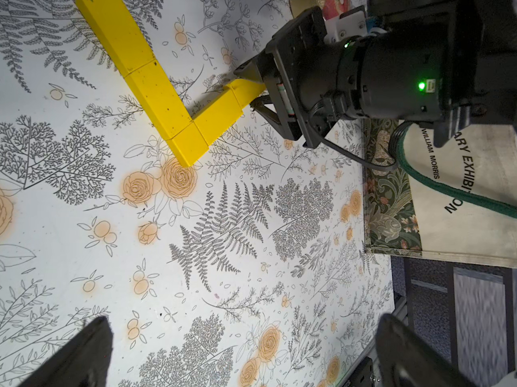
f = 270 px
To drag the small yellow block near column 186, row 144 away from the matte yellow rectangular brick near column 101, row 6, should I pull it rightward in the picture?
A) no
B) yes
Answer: B) yes
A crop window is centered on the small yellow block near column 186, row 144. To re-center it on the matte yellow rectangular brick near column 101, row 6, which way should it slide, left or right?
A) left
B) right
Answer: A) left
